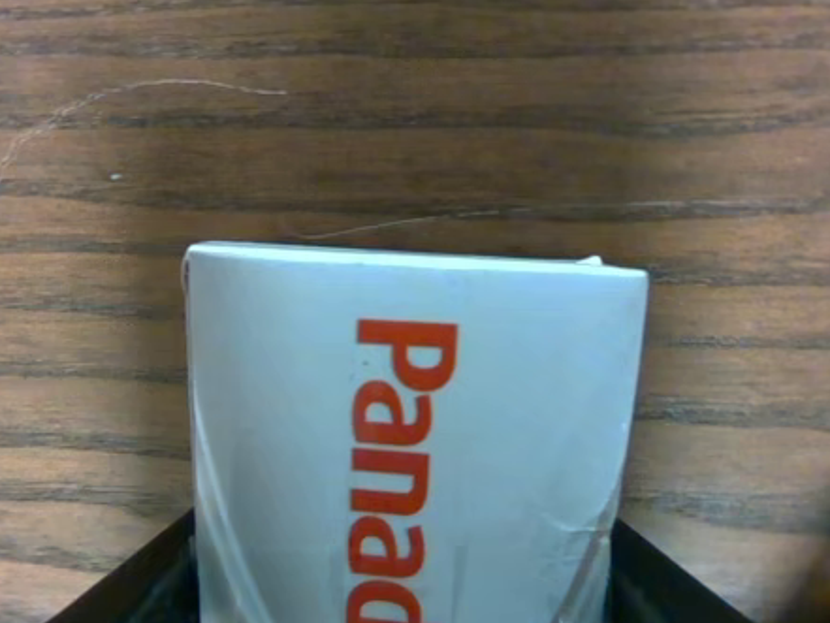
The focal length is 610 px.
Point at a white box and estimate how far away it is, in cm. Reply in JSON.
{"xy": [343, 332], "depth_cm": 6.4}
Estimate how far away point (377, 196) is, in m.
0.094
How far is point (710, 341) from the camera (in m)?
0.094
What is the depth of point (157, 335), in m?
0.100
